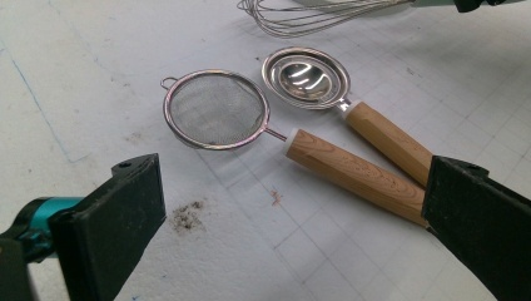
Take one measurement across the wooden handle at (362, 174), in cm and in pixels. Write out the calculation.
Physical span: about 2.1 cm
Endpoints: (353, 193), (368, 162)
Span in the image = sqrt((368 - 353)^2 + (193 - 162)^2) = 34 px
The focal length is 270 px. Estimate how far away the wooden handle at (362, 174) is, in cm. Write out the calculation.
Distance from the camera = focal length * physical span / span in the image = 270 * 2.1 / 34 = 16.7 cm
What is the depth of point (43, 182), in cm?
16.8
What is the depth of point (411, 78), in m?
0.253
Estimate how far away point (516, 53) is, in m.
0.291
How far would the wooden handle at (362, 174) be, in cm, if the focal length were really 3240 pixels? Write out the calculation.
Distance from the camera = focal length * physical span / span in the image = 3240 * 2.1 / 34 = 200.1 cm
